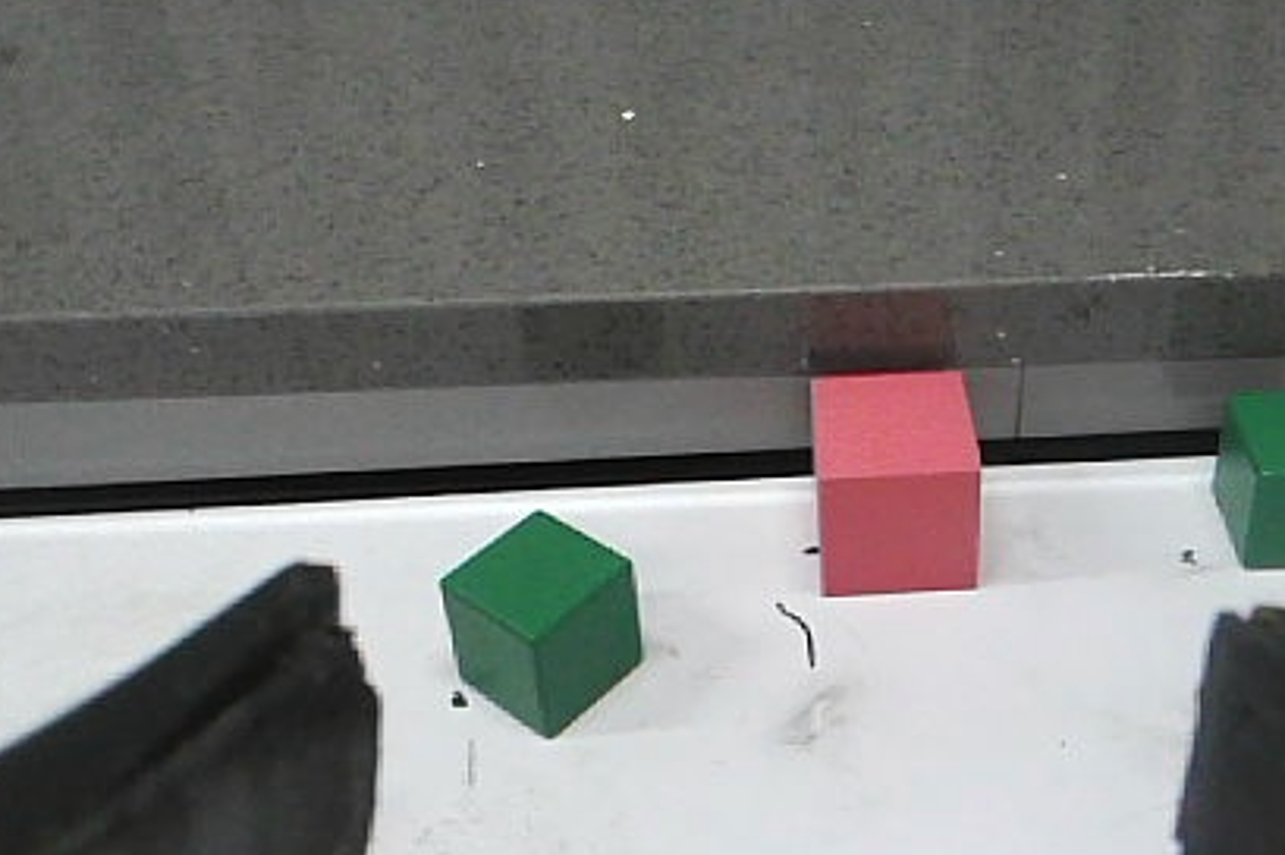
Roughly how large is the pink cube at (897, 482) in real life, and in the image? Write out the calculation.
True size ≈ 8.1 cm
Endpoints: (892, 376), (903, 590)
Apparent size = √((903 − 892)² + (590 − 376)²) = 214 px
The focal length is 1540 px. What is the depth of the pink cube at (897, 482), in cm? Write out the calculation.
Depth = focal length × true size / apparent size = 1540 × 8.1 / 214 = 58.3 cm
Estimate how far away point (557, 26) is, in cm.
78.7
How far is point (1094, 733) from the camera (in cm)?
52.7
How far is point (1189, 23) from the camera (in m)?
0.774
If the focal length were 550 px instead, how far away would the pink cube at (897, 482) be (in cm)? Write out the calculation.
Depth = focal length × true size / apparent size = 550 × 8.1 / 214 = 20.8 cm
